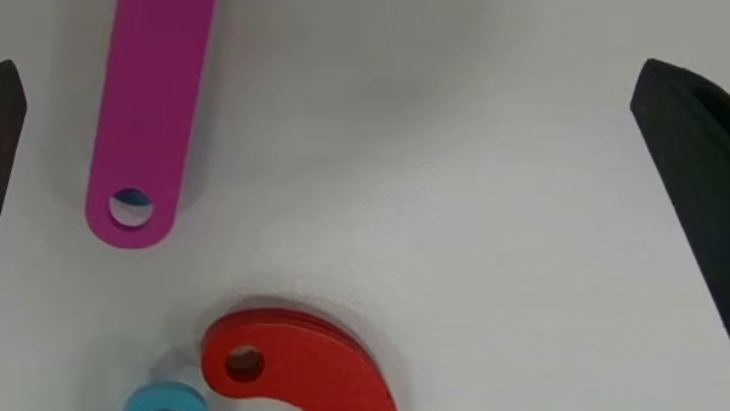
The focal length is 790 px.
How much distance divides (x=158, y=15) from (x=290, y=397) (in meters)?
0.10

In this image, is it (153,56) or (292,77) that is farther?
(292,77)

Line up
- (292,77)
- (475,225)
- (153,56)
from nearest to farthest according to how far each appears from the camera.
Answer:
(153,56)
(292,77)
(475,225)

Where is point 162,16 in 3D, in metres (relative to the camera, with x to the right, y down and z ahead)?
(-0.041, -0.038, 0.153)

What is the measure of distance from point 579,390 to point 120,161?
0.438 feet

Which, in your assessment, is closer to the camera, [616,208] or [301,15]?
[301,15]

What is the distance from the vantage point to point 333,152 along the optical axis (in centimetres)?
18.5

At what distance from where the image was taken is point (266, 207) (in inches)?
7.30

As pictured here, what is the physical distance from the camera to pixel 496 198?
7.76 inches

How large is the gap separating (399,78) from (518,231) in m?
0.05

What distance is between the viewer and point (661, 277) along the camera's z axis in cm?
21.3

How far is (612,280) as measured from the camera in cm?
21.0

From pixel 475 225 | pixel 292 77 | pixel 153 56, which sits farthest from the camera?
pixel 475 225

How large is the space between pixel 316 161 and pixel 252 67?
0.03 meters

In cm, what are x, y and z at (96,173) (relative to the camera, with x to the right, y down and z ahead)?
(-5.7, -0.7, 16.1)

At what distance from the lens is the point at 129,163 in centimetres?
16.1

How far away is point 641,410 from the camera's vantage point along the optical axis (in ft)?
0.73

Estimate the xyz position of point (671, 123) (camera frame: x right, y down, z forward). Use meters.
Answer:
(0.043, -0.012, 0.116)

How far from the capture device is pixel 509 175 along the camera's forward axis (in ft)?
0.64

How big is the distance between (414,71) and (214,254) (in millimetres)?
64

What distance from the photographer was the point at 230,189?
0.598ft

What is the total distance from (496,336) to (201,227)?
8.0 cm

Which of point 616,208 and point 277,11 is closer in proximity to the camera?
point 277,11
